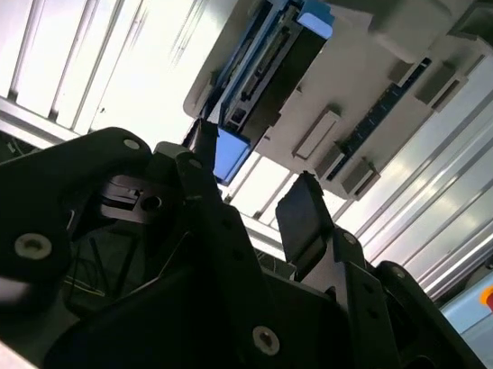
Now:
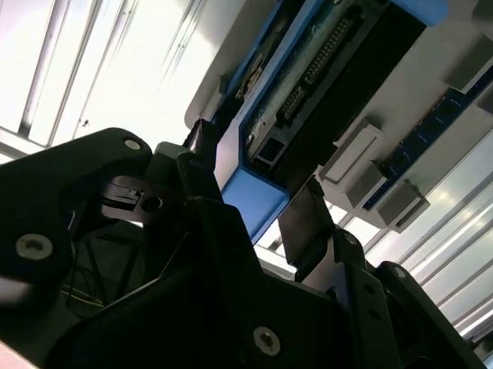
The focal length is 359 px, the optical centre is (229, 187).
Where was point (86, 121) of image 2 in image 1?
[103, 109]
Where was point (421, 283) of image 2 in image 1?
[382, 249]
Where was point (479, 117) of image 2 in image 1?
[416, 105]
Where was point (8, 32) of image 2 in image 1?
[44, 37]
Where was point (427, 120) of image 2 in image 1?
[375, 107]
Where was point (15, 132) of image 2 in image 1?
[45, 117]
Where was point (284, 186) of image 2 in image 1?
[248, 140]
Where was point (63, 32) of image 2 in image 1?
[87, 37]
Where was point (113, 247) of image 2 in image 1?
[113, 238]
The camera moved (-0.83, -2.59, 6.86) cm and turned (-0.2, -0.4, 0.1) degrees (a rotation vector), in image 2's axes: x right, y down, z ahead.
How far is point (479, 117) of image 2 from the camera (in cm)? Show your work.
Match in image 1: (416, 105)
Lens distortion: small
Corrected for the turn = (416, 105) rotated by (0.2, 0.4, -0.1) degrees = (419, 103)
Shift in x = 419 - 479 = -60 px
Pixels from centre = 419 - 229 = 190 px
Depth = (focal length · move right - pixels from centre · move ahead) / shift = (359 · (-0.83) - 190 · 6.86) / (-60) = (-297.97 - 1303.4) / (-60) = -1601.37 / (-60) = 26.7 cm
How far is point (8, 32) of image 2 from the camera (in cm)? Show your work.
Match in image 1: (44, 37)
Lens distortion: small
Corrected for the turn = (44, 37) rotated by (0.2, 0.4, -0.1) degrees = (47, 36)
Shift in x = 47 - 8 = 39 px
Pixels from centre = 47 - 229 = -182 px
Depth = (focal length · move right - pixels from centre · move ahead) / shift = (359 · (-0.83) - (-182) · 6.86) / 39 = (-297.97 - (-1248.52)) / 39 = 950.55 / 39 = 24.4 cm
